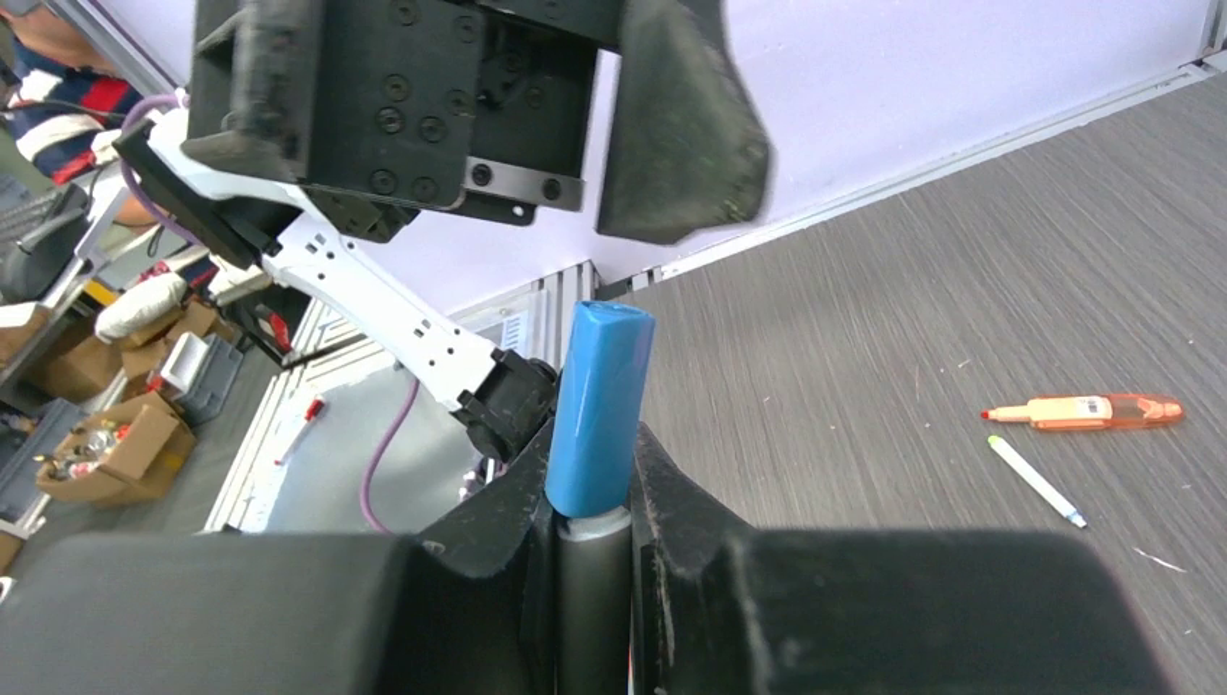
In this gripper camera view, is the blue pen cap at [589, 471] narrow enough to fit between fingers that open to 1 inch?
Yep
what sideways direction should the orange pen at [1126, 411] move in to be centred in the image horizontally?
Left
The white-bodied pen at [1012, 456] is staying where it is; to get the blue pen cap at [589, 471] there, must it go farther from the camera or closer to it?
Farther
